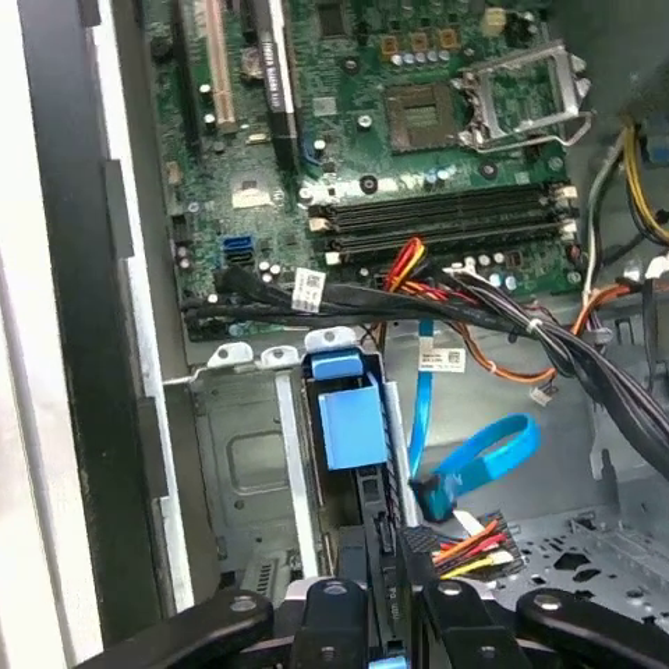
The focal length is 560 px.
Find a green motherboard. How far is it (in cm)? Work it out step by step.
Pixel: (321, 184)
Edge pixels: (162, 148), (562, 148)
Apparent span = 562 - 162 = 400 px
True span: about 24.3 cm
Depth = focal length * true span / apparent span = 560 * 24.3 / 400 = 34.0 cm
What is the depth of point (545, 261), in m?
0.34
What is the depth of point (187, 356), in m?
0.33
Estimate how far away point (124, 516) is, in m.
0.17
